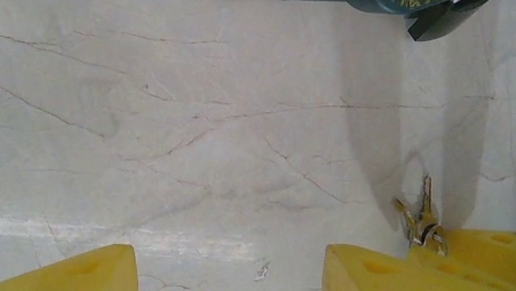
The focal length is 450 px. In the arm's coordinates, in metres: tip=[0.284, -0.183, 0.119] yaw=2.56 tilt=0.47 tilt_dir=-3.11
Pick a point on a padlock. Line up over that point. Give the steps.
Padlock: at (451, 14)
Spot straight below the gripper: (134, 140)
Error right in the image ~ 0.132 m
Error up in the image ~ 0.051 m
Image right, in the arm's axes = (cos(yaw), sin(yaw)) = (cos(2.56), sin(2.56)) = (-0.836, 0.549)
Image up, in the arm's axes = (-sin(yaw), cos(yaw)) = (-0.549, -0.836)
Move = error right * image right + error up * image up = 0.132 * (-0.836, 0.549) + 0.051 * (-0.549, -0.836) = (-0.138, 0.030) m
New position = tip + move = (0.284, -0.183) + (-0.138, 0.030) = (0.146, -0.153) m
Length of the move = sqrt((-0.138)**2 + 0.030**2) = 0.141 m
Lined up already (within 0.02 m)? 0.141 >= 0.02, so no
